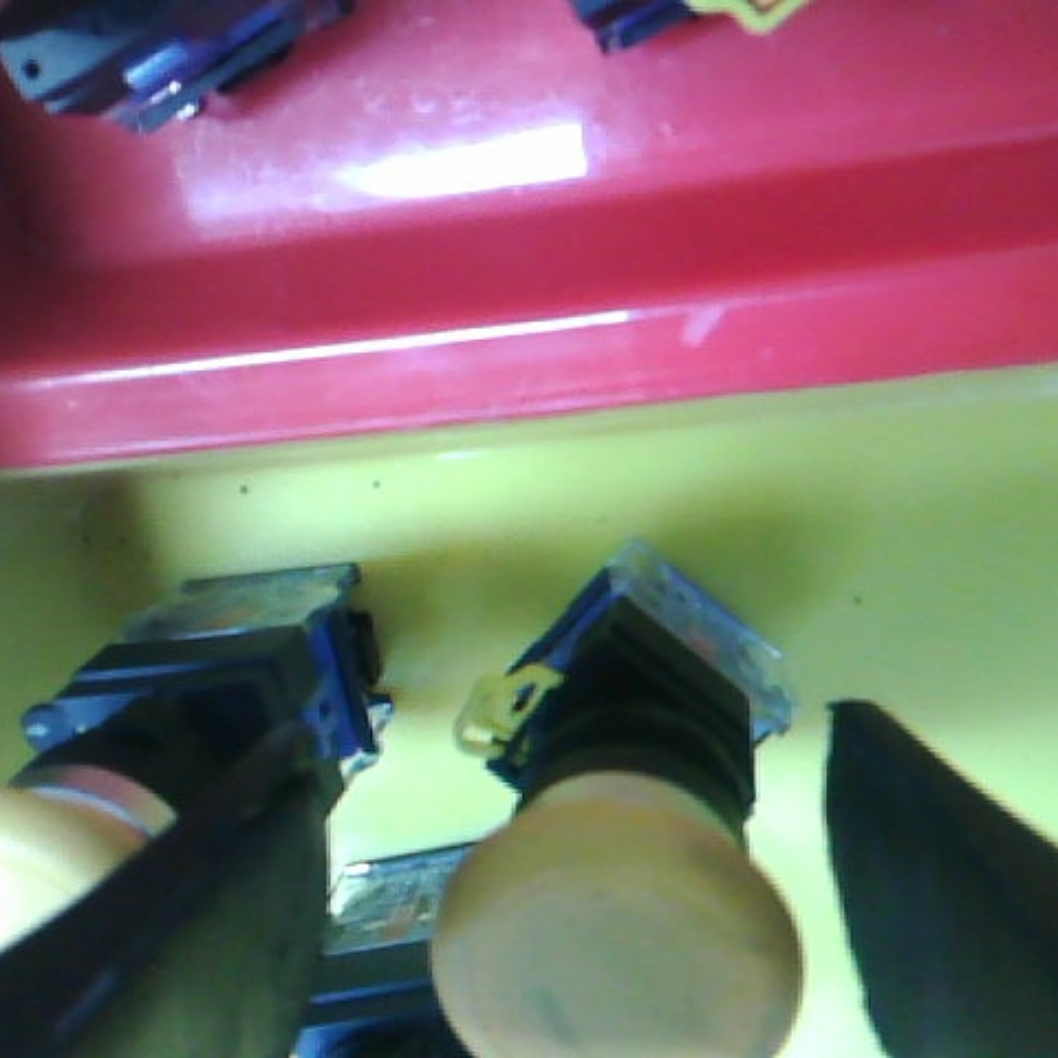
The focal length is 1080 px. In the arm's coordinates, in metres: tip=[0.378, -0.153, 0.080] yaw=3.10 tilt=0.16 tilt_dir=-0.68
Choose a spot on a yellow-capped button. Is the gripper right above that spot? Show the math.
Yellow-capped button: pixel (620, 893)
Where the gripper would land: (591, 801)
Gap right in the image ~ 0.004 m
Gap up in the image ~ -0.003 m
Image right, in the arm's axes = (cos(yaw), sin(yaw)) = (cos(3.10), sin(3.10)) = (-0.999, 0.042)
Image up, in the arm's axes = (-sin(yaw), cos(yaw)) = (-0.042, -0.999)
Move = gap right * image right + gap up * image up = 0.004 * (-0.999, 0.042) + (-0.003) * (-0.042, -0.999) = (-0.004, 0.003) m
Goal = tip + move = (0.378, -0.153) + (-0.004, 0.003) = (0.374, -0.150) m
Distance to move = sqrt((-0.004)**2 + 0.003**2) = 0.005 m
Lined up (within 0.02 m)? 0.005 < 0.02, so yes
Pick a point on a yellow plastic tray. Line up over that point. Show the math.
Yellow plastic tray: pixel (1012, 574)
Where the gripper would land: (591, 801)
Gap right in the image ~ 0.058 m
Gap up in the image ~ 0.005 m
Image right, in the arm's axes = (cos(yaw), sin(yaw)) = (cos(3.10), sin(3.10)) = (-0.999, 0.042)
Image up, in the arm's axes = (-sin(yaw), cos(yaw)) = (-0.042, -0.999)
Move = gap right * image right + gap up * image up = 0.058 * (-0.999, 0.042) + 0.005 * (-0.042, -0.999) = (-0.058, -0.003) m
Goal = tip + move = (0.378, -0.153) + (-0.058, -0.003) = (0.320, -0.156) m
Distance to move = sqrt((-0.058)**2 + (-0.003)**2) = 0.058 m
Lined up already (within 0.02 m)? 0.058 >= 0.02, so no
